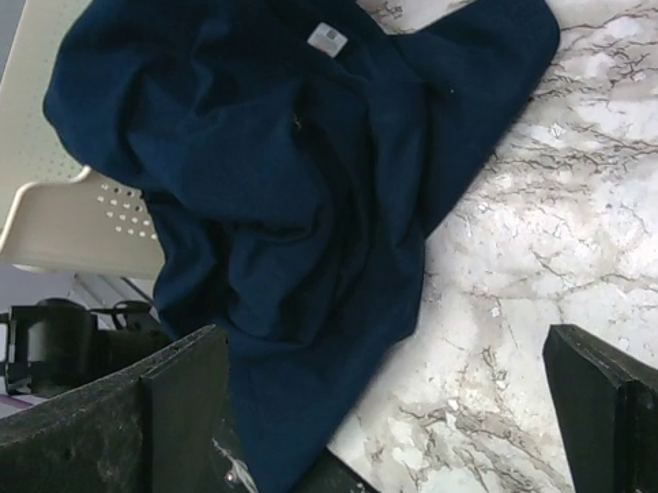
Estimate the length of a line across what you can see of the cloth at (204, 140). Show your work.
True size ~ 28.8 cm
Edges: (57, 65), (423, 252)
Size in pixels = sqrt((423 - 57)**2 + (252 - 65)**2) = 411 px
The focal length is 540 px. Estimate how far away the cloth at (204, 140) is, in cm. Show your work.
Depth = focal length * true size / size in pixels = 540 * 28.8 / 411 = 37.8 cm
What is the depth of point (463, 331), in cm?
36.2
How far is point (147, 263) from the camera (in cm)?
47.1
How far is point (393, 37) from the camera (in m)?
0.429
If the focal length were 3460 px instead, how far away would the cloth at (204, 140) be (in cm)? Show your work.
Depth = focal length * true size / size in pixels = 3460 * 28.8 / 411 = 242.5 cm
